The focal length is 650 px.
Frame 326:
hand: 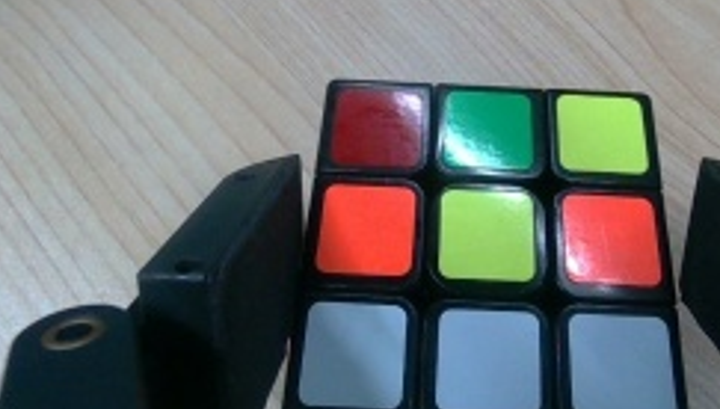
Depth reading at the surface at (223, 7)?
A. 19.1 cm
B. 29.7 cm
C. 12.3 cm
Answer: A
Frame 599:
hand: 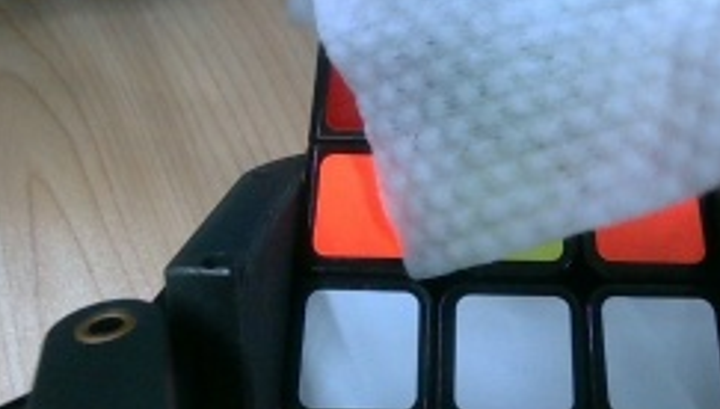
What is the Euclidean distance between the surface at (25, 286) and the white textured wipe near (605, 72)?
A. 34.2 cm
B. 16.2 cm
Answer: B
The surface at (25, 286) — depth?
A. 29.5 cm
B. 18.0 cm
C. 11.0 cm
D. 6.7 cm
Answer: B
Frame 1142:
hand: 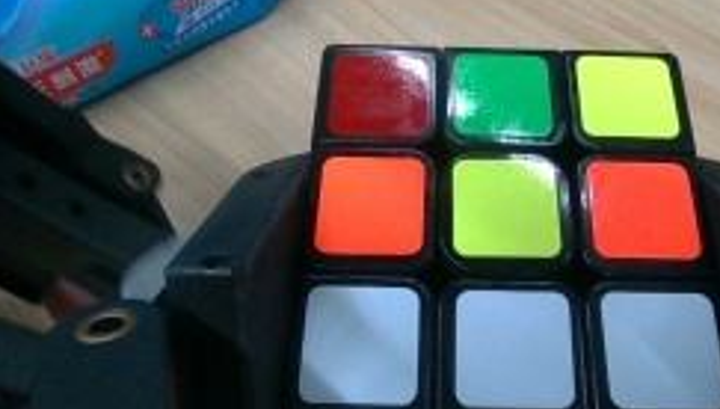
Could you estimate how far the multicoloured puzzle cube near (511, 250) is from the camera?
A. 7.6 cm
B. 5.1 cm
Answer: A
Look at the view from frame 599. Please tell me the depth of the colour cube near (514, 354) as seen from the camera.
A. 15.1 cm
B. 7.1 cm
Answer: B
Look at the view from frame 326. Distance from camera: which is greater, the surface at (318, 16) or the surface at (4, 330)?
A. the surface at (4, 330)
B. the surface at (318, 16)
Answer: B
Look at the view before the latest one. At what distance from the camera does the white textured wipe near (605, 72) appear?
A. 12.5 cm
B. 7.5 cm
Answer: B
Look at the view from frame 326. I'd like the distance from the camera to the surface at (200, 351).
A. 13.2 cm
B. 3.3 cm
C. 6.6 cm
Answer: C
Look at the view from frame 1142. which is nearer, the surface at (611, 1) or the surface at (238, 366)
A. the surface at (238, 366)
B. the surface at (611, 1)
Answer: A
